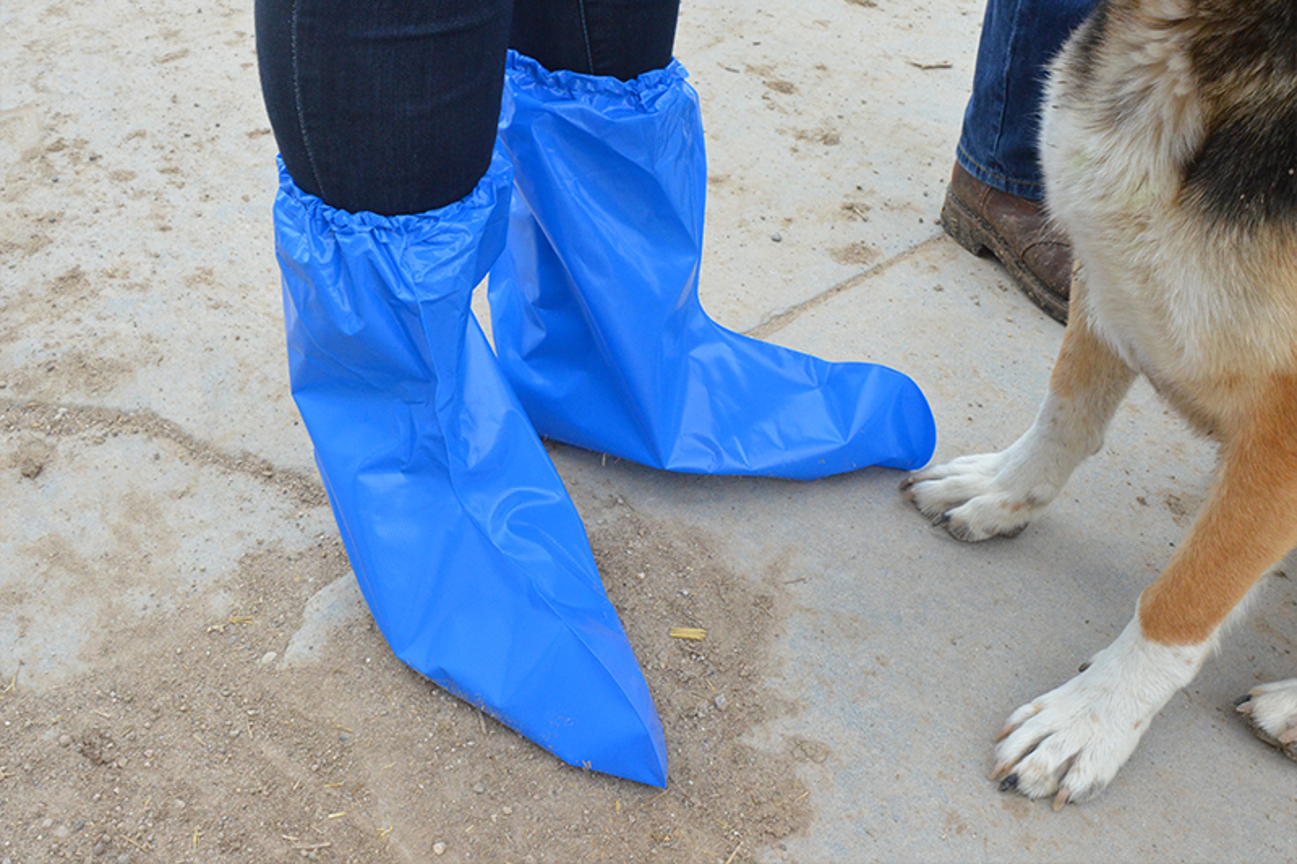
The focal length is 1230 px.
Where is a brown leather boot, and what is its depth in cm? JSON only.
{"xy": [1010, 239], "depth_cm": 108.8}
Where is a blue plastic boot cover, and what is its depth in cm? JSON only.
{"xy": [454, 479], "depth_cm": 71.6}
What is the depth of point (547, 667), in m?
0.70
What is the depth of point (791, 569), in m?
0.82
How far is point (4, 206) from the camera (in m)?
1.05
